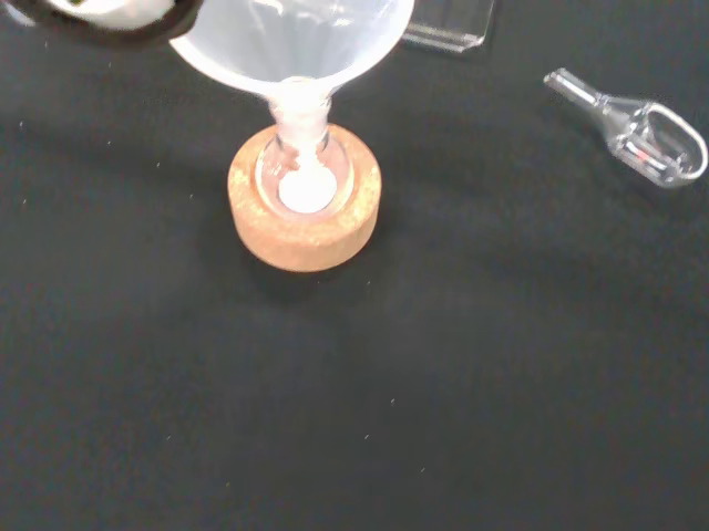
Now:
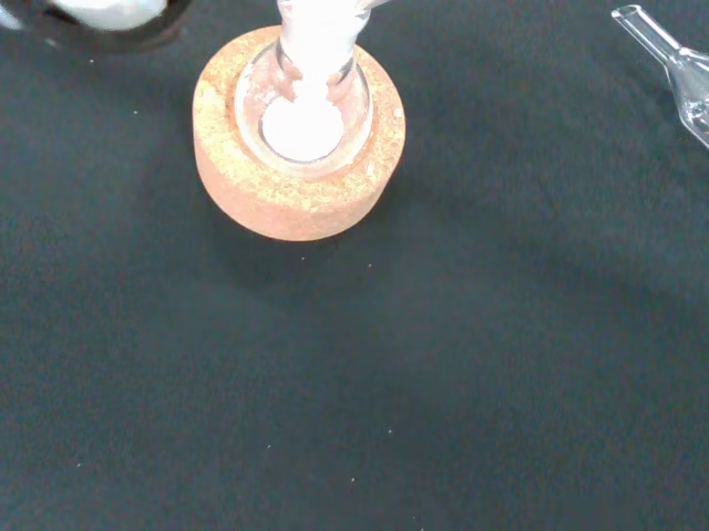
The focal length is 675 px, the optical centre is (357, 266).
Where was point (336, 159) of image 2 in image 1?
[332, 208]
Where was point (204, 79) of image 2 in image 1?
[234, 165]
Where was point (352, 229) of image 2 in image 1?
[353, 259]
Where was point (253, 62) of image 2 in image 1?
[264, 149]
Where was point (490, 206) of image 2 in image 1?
[459, 231]
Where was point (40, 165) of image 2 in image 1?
[127, 240]
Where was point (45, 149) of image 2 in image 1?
[130, 229]
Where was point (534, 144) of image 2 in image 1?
[490, 182]
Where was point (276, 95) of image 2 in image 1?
[283, 168]
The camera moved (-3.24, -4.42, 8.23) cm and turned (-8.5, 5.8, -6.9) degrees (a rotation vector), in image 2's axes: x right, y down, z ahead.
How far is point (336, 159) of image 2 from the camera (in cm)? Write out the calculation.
In image 1: (332, 208)
Lens distortion: small
Without the rotation = (332, 208) rotated by (8.5, -5.8, 6.9) degrees = (275, 97)
Shift in y = 97 - 159 = -62 px
Pixels from centre = 97 - 266 = -169 px
Depth = (focal length × move down - pixels from centre × move ahead) / shift = (675 × (-4.42) - (-169) × 8.23) / (-62) = (-2983.5 - (-1390.87)) / (-62) = -1592.63 / (-62) = 25.7 cm
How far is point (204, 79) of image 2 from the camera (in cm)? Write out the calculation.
In image 1: (234, 165)
Lens distortion: small
Without the rotation = (234, 165) rotated by (8.5, -5.8, 6.9) degrees = (176, 36)
Shift in y = 36 - 79 = -43 px
Pixels from centre = 36 - 266 = -230 px
Depth = (focal length × move down - pixels from centre × move ahead) / shift = (675 × (-4.42) - (-230) × 8.23) / (-43) = (-2983.5 - (-1892.9)) / (-43) = -1090.6 / (-43) = 25.4 cm
